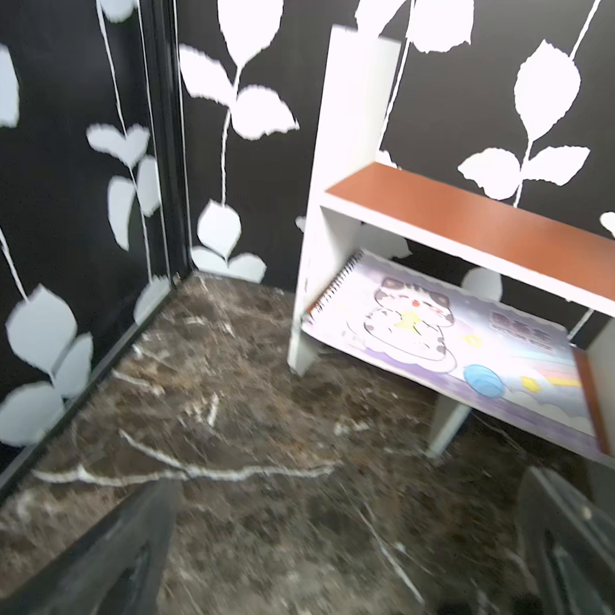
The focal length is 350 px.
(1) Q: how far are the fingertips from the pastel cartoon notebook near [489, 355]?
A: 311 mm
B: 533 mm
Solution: A: 311 mm
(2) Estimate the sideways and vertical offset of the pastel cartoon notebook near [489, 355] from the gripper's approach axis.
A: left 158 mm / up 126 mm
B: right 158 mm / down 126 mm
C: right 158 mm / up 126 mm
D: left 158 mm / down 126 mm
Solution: B: right 158 mm / down 126 mm
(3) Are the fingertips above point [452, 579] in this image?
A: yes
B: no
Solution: A: yes
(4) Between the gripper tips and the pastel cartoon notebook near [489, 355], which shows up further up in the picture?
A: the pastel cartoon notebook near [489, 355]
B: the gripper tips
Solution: A: the pastel cartoon notebook near [489, 355]
